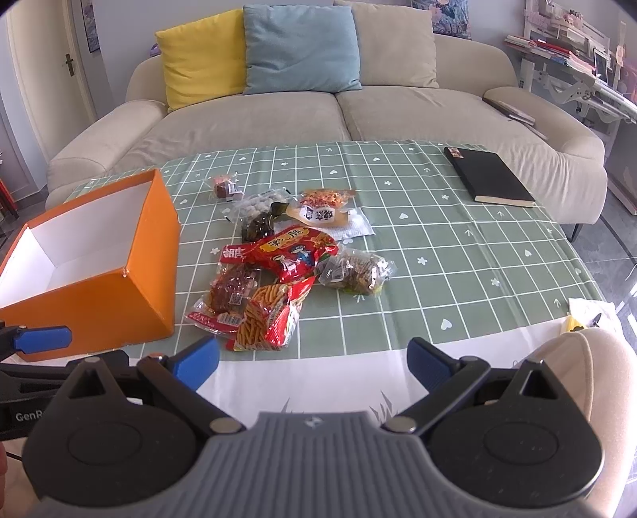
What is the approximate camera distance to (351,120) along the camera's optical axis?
765 mm

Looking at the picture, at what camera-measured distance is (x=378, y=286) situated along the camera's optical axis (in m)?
0.325

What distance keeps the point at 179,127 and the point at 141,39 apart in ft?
2.951

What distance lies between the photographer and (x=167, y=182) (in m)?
0.574

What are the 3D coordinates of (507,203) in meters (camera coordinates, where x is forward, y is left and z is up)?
(0.457, -0.353, 0.119)

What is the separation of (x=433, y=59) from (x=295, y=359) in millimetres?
1288

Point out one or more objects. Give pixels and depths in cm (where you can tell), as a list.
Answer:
- yellow cushion (202,56): 91.4 cm
- black notebook (490,183): 48.6 cm
- beige sofa (319,116): 76.8 cm
- blue cushion (300,48): 87.7 cm
- bench (458,279): 35.3 cm
- beige cap (585,359)

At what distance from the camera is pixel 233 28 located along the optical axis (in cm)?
85.6

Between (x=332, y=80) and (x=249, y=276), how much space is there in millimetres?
899

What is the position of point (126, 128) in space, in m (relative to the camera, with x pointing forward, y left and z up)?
(0.855, 0.697, 0.520)

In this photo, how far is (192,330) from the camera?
0.324m

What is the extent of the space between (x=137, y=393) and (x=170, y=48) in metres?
1.353

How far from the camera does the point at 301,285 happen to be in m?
0.289

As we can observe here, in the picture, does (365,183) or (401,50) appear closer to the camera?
(365,183)

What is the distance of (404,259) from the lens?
1.255ft

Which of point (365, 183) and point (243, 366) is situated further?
point (365, 183)

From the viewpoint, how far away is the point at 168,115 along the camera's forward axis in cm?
96.6

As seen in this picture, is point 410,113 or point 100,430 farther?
point 410,113
